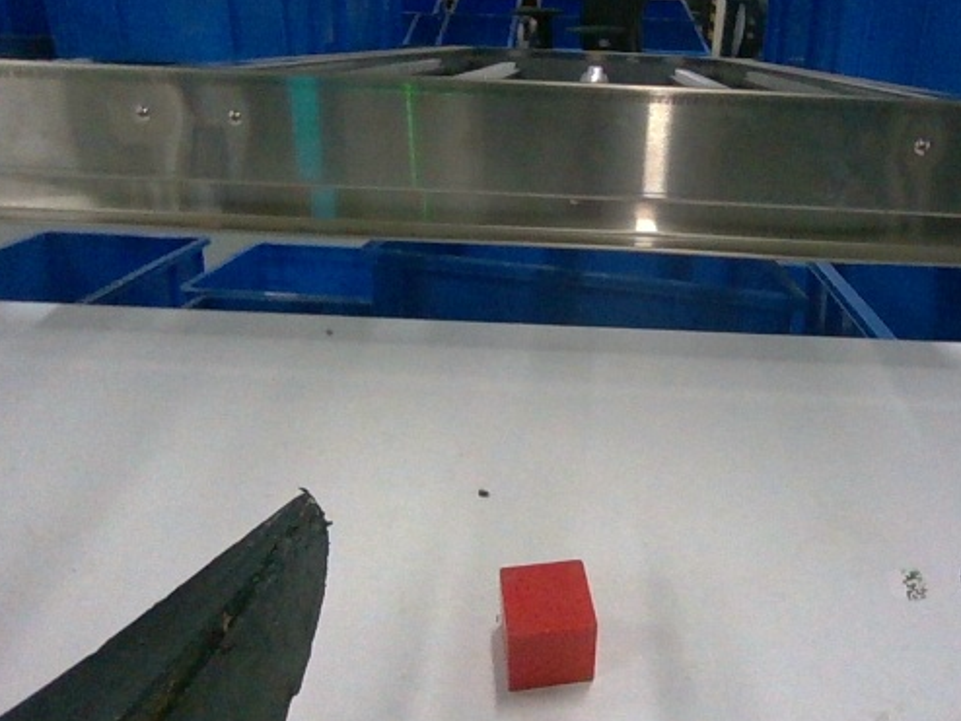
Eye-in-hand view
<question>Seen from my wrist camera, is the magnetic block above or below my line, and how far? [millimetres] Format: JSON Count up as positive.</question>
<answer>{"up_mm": -172}</answer>
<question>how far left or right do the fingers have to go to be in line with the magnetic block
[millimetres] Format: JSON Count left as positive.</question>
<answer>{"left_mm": 24}</answer>
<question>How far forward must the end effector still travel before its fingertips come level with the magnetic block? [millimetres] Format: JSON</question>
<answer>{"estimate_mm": 129}</answer>
